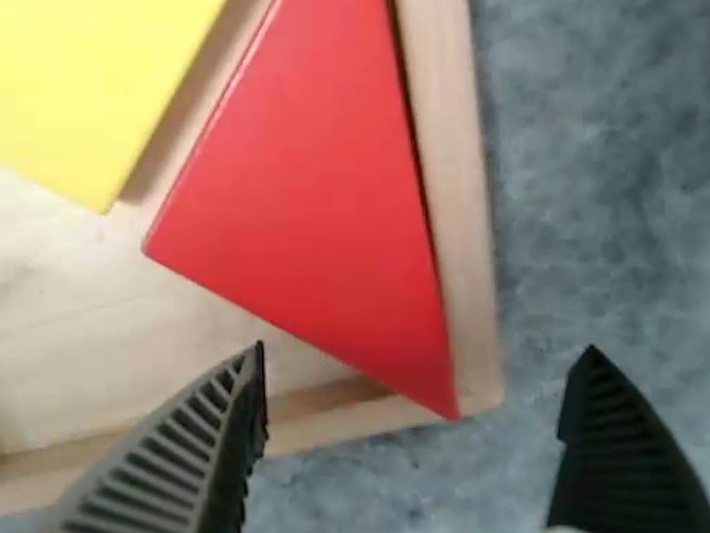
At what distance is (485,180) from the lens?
0.121 metres

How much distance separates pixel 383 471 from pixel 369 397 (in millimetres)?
31

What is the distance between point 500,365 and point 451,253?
36 millimetres

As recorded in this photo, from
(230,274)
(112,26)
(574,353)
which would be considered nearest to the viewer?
(112,26)

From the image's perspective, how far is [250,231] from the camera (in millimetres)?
116

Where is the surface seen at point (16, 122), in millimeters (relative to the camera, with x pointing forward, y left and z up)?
(100, 54, 23)

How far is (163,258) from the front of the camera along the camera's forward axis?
0.378 ft

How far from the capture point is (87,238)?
11.9 centimetres

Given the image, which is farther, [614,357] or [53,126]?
[614,357]

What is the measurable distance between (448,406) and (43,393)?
0.086 m

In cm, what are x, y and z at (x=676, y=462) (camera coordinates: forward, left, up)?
(9.3, -4.6, -2.8)

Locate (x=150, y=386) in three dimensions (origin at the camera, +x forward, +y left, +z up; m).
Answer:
(0.135, 0.044, -0.026)

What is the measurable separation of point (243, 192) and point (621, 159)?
0.247ft

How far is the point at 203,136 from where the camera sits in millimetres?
107

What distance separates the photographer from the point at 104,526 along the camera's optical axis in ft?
0.261

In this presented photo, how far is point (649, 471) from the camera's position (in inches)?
3.64

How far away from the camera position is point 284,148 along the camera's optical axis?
0.361 feet

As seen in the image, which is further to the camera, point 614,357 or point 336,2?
point 614,357

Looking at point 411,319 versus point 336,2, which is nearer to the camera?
point 336,2

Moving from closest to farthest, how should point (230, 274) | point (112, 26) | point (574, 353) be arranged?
point (112, 26), point (230, 274), point (574, 353)

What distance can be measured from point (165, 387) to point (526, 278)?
0.266 feet

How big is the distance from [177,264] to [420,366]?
54 millimetres

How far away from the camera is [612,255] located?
5.51 inches
